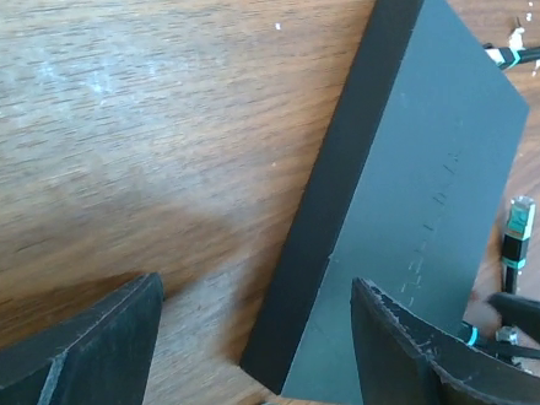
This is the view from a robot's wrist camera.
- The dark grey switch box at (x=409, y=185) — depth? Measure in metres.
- 0.185 meters
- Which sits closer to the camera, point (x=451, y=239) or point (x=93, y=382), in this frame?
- Point (x=93, y=382)
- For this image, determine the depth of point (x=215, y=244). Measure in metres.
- 0.165 meters
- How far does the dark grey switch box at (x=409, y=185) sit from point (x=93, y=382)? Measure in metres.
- 0.133 meters
